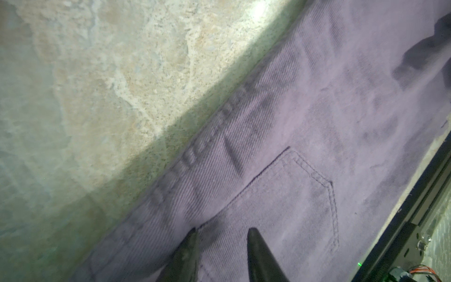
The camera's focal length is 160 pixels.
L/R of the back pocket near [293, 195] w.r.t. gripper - Right.
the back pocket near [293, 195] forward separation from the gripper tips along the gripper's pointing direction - 1.3 inches.
